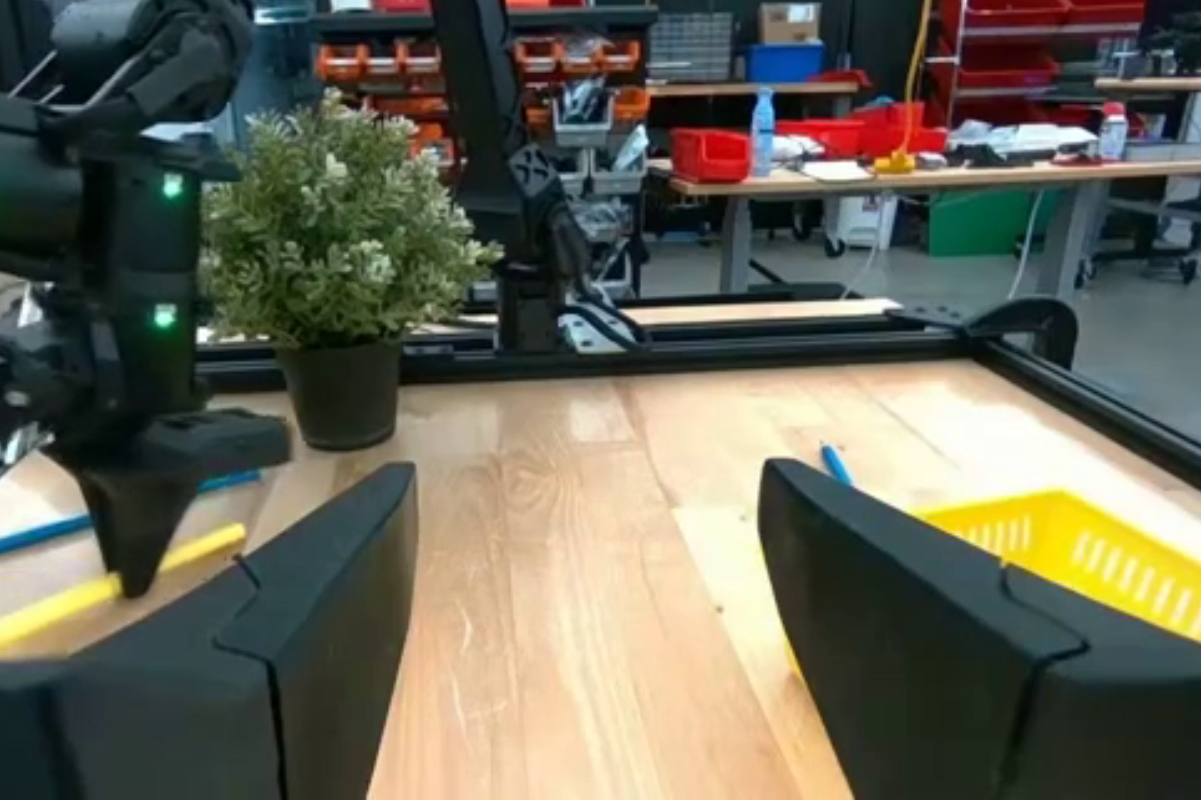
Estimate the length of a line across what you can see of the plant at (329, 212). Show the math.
True span ≈ 14.7 cm
Opposite edges: (294, 114), (374, 339)
Span in pixels = √((374 − 294)² + (339 − 114)²) = 239 px
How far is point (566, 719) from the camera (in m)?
0.31
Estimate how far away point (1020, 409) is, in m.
0.57
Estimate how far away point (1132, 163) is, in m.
2.41
